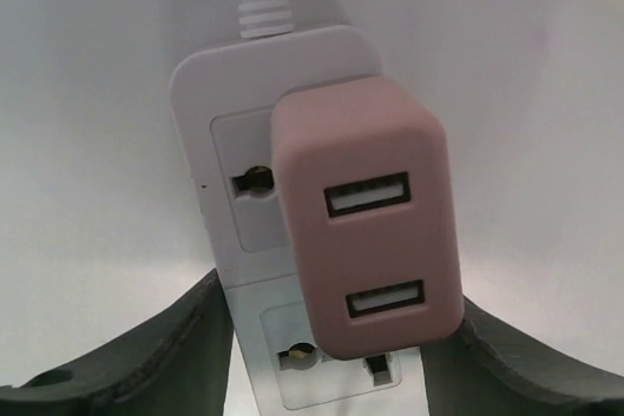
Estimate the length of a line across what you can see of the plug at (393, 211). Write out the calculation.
Physical size ≈ 2.6 cm
Opposite edges: (288, 233), (451, 199)
Apparent size = √((451 - 288)² + (233 - 199)²) = 167 px
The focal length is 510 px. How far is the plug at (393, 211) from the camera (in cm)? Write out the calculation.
Distance from the camera = focal length · physical size / apparent size = 510 · 2.6 / 167 = 7.9 cm
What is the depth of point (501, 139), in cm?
15.2
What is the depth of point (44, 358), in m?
0.170
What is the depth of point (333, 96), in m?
0.095
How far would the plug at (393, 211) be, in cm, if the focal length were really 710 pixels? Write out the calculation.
Distance from the camera = focal length · physical size / apparent size = 710 · 2.6 / 167 = 11.1 cm
